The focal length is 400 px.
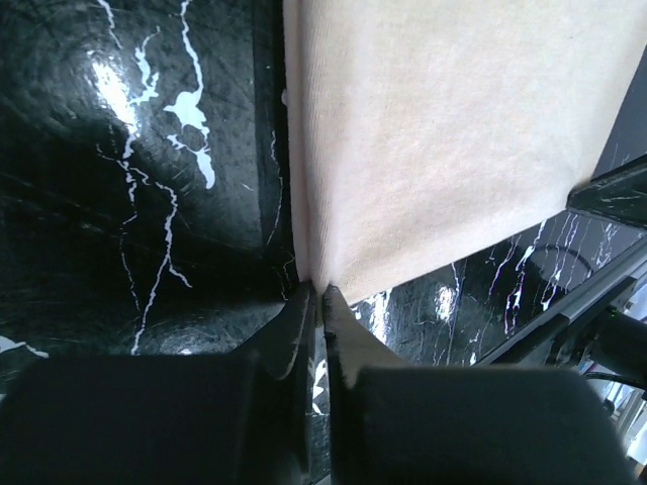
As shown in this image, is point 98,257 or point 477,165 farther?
point 477,165

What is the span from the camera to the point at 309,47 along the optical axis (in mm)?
110

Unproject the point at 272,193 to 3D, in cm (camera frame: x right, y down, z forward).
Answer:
(-1.7, -1.7, 12.7)

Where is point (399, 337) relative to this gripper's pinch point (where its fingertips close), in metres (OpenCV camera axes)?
(0.041, 0.029, 0.058)

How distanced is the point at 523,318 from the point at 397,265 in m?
0.20

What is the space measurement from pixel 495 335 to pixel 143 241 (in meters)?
0.26

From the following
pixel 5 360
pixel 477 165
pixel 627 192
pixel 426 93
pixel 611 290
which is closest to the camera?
pixel 5 360

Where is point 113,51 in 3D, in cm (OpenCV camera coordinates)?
(-4.7, -4.4, 8.7)

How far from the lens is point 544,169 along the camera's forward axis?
0.22 metres

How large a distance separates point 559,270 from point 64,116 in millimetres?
350

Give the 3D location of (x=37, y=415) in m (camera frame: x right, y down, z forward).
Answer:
(-0.023, 0.014, 0.032)

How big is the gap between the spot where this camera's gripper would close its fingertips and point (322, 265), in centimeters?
1.5

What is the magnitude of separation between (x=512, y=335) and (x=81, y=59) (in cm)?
32.9

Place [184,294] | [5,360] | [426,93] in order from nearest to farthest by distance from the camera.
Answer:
[5,360], [184,294], [426,93]

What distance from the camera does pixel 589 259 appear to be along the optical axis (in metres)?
0.37

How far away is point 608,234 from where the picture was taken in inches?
14.67

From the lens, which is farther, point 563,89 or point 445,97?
point 563,89

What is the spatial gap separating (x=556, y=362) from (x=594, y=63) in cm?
29.4

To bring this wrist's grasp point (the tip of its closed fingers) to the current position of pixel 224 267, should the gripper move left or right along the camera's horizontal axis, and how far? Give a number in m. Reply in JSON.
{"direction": "left", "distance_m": 0.030}

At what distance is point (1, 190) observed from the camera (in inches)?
3.33

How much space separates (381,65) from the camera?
0.13 metres

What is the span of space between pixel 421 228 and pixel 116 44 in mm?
130

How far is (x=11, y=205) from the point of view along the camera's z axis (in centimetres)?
8.7

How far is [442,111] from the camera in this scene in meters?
0.15

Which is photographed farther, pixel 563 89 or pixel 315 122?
pixel 563 89

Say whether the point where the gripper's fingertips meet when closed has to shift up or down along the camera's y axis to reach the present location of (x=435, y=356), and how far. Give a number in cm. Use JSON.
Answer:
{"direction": "down", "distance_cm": 4.9}

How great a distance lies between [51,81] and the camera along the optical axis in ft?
0.27
